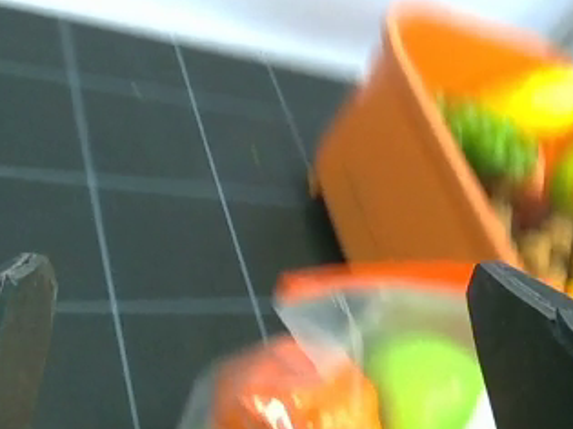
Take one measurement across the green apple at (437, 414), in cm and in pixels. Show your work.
Actual size ≈ 3.8 cm
Endpoints: (382, 422), (474, 410)
Size in the image = √((474 - 382)² + (422 - 410)²) = 93 px
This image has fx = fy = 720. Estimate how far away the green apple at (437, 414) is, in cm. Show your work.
Distance = focal length · actual size / size in the image = 720 · 3.8 / 93 = 29.4 cm
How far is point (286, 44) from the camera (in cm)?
76.7
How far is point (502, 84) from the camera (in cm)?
67.5
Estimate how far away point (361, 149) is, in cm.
56.4
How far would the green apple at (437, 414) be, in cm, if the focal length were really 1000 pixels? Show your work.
Distance = focal length · actual size / size in the image = 1000 · 3.8 / 93 = 40.9 cm
